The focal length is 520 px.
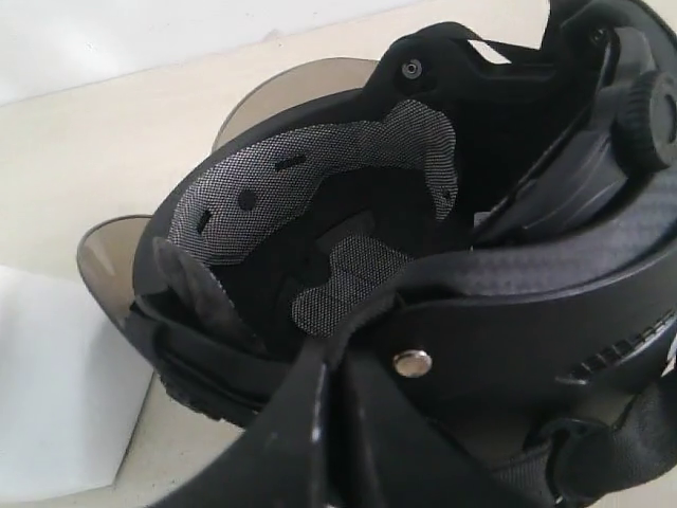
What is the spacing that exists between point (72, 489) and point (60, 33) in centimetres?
52.8

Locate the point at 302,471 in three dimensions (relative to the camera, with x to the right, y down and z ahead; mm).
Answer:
(-4, 30, 67)

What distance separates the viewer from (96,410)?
315mm

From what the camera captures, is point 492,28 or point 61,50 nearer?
point 492,28

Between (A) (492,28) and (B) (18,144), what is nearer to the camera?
(A) (492,28)

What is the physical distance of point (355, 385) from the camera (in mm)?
91

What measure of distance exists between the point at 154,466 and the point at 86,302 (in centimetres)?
11.2

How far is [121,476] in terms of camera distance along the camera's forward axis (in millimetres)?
331

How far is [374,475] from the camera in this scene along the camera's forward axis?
0.065m

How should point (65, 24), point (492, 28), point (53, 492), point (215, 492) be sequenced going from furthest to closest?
point (65, 24) → point (492, 28) → point (53, 492) → point (215, 492)

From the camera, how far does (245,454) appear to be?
7.1 cm

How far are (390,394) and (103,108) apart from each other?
2.160 feet

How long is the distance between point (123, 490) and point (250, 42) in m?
0.469

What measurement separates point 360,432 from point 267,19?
566 mm

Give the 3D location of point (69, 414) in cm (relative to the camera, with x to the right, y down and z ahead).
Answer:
(-15.6, 10.7, 30.7)

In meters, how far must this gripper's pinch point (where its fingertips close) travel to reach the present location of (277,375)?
0.013

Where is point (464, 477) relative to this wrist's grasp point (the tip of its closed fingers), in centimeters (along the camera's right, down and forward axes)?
(1.6, -0.2, -5.5)

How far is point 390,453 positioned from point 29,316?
0.315 metres

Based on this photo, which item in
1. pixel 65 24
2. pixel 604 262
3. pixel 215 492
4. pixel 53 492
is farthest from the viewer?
pixel 65 24

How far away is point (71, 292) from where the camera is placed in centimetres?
34.3

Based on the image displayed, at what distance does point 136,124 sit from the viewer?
599 mm

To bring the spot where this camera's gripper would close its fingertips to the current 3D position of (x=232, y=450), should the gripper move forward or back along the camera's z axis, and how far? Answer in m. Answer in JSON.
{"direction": "back", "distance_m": 0.047}

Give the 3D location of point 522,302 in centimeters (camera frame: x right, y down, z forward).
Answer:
(3.5, 1.3, 9.8)

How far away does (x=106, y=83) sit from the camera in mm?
690

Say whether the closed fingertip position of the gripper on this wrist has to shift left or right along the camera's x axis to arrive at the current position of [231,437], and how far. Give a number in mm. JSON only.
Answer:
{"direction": "left", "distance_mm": 64}

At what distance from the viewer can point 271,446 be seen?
0.241ft
